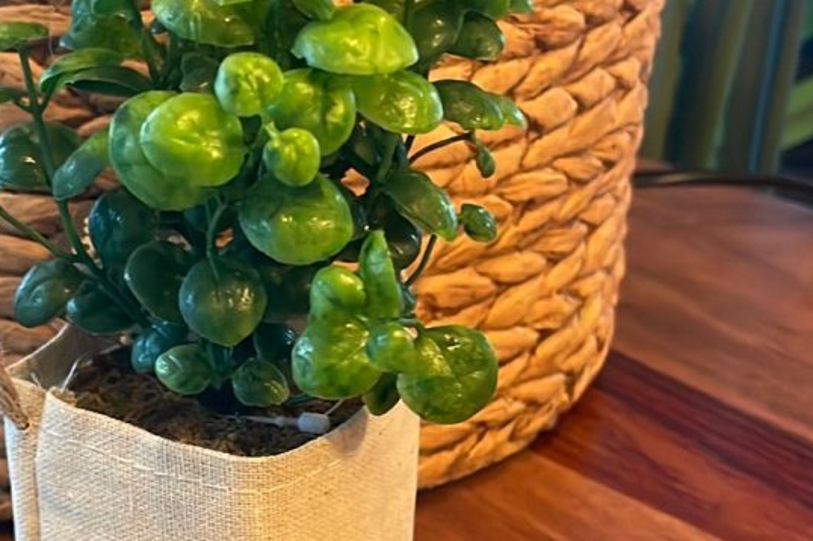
The green leaf located at <357, 43> sits 42 cm from the camera.
Measured from the camera, the potted plant located at <239, 271> is 46 cm away.
The straight-line distance between the potted plant located at <239, 271> and the green leaf located at <357, 43> is 7 cm.
